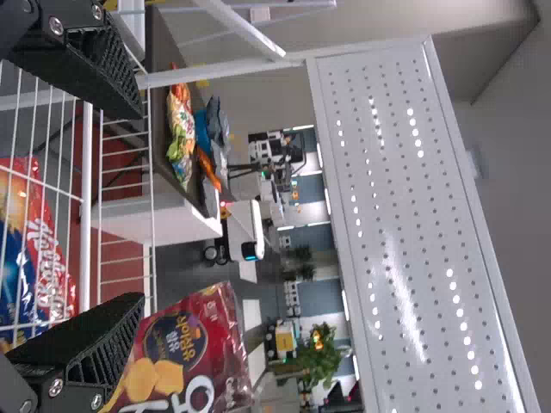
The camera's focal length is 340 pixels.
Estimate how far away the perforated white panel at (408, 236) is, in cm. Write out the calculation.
Actual span ≈ 19.0 cm
Edge pixels: (337, 250), (486, 222)
Span in the image = sqrt((486 - 337)^2 + (250 - 222)^2) = 152 px
Distance = focal length * actual span / span in the image = 340 * 19.0 / 152 = 42.5 cm
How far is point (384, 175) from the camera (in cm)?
44.7
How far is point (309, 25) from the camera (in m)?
2.069
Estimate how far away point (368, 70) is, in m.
0.488
